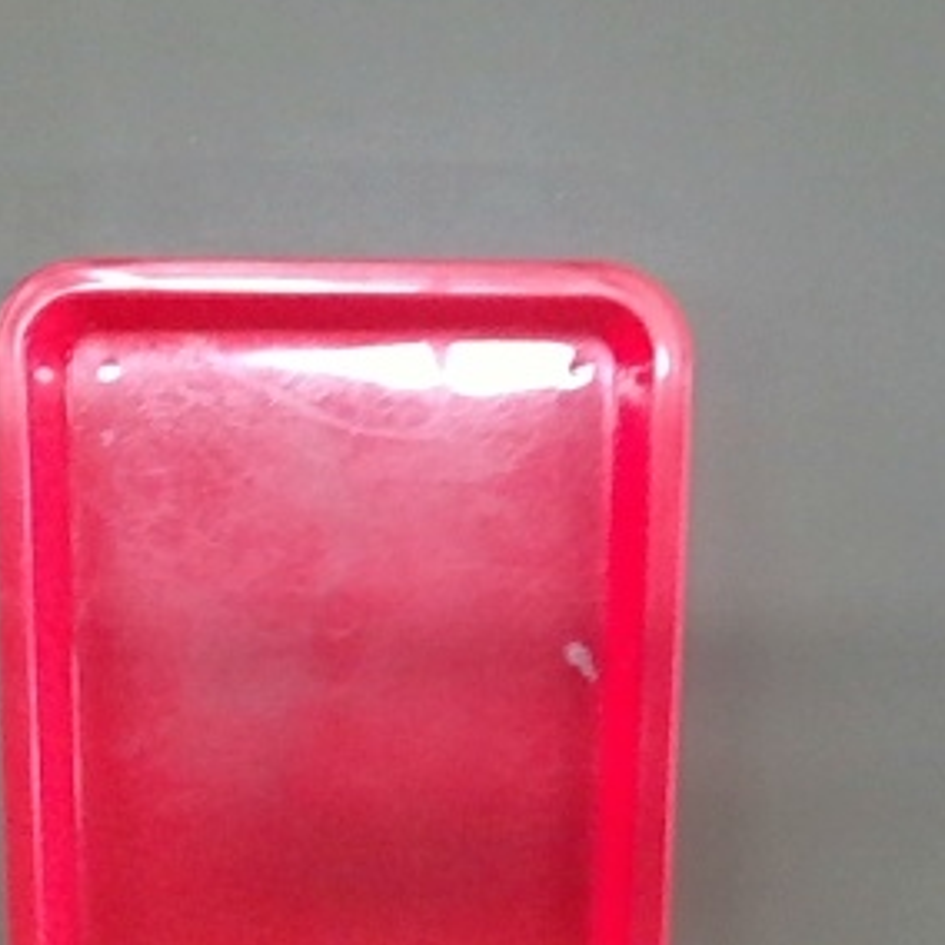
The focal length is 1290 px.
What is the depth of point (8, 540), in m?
0.495
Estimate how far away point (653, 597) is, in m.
0.502
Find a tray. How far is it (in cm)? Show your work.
Location: (341, 520)
Edge pixels: (4, 680), (677, 680)
Span in pixels = 677 - 4 = 673 px
Actual span ≈ 26.4 cm
Depth = focal length × actual span / span in pixels = 1290 × 26.4 / 673 = 50.6 cm
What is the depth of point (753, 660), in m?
0.526
